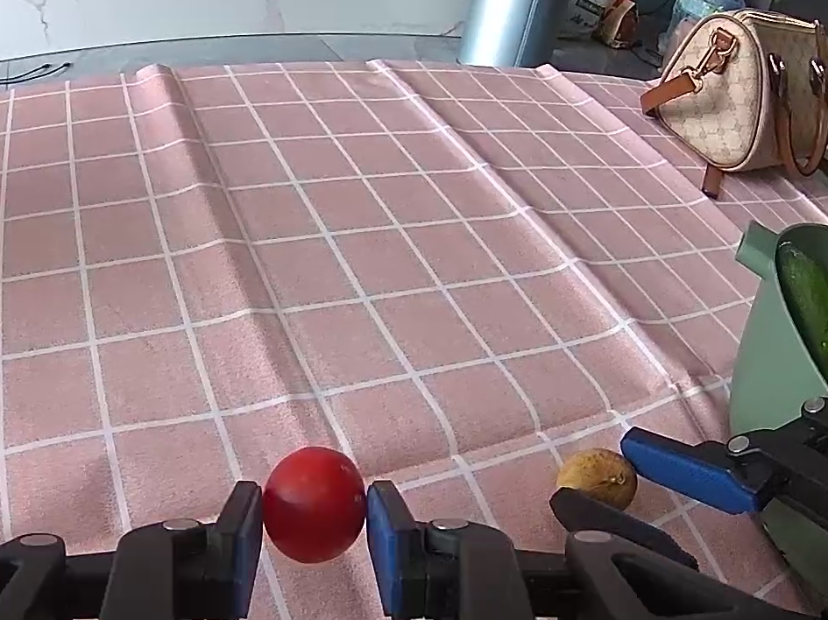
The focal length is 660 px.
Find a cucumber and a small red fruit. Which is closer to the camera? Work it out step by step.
Cucumber: at (811, 297), depth ~ 20.2 cm
Small red fruit: at (315, 498), depth ~ 14.7 cm
Comparison: 14.7 < 20.2
Answer: small red fruit
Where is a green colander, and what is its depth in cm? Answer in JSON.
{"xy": [778, 368], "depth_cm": 18.9}
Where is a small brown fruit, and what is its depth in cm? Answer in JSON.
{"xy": [603, 475], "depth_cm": 19.8}
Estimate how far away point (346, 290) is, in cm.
28.0
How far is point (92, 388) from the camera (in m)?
0.23
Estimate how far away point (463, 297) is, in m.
0.29
